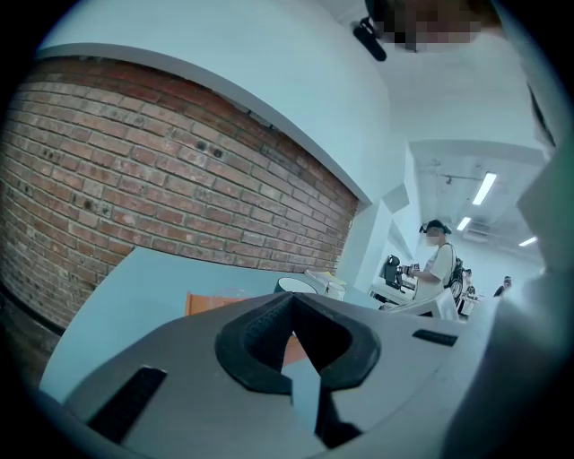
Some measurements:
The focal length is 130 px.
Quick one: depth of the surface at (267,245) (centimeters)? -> Estimated at 67.3 cm.
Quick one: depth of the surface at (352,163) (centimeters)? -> Estimated at 72.7 cm.
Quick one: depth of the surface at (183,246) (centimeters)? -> Estimated at 45.4 cm.
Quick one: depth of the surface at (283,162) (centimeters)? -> Estimated at 63.3 cm.
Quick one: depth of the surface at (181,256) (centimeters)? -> Estimated at 45.3 cm.
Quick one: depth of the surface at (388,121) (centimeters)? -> Estimated at 99.8 cm.
